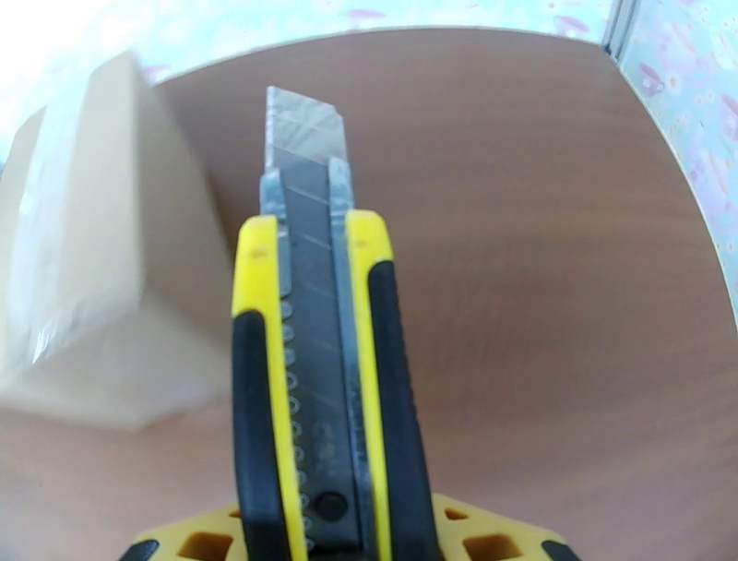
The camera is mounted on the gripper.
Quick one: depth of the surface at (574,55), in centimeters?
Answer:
approximately 36.0cm
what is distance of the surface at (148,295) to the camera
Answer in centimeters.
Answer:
approximately 13.0cm
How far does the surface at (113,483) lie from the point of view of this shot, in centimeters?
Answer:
approximately 25.8cm
